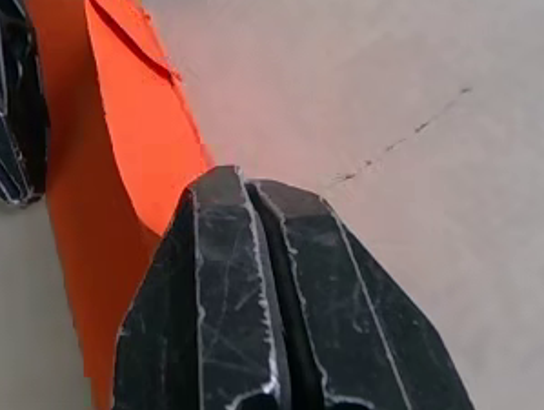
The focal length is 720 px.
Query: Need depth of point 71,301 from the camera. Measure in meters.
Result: 0.145 m
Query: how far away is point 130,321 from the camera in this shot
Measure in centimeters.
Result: 7.0 cm
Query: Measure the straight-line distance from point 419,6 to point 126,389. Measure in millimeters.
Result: 118 mm
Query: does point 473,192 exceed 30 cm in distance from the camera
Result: no
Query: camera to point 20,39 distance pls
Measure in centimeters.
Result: 16.2 cm
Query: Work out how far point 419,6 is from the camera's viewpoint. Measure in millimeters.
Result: 155 mm
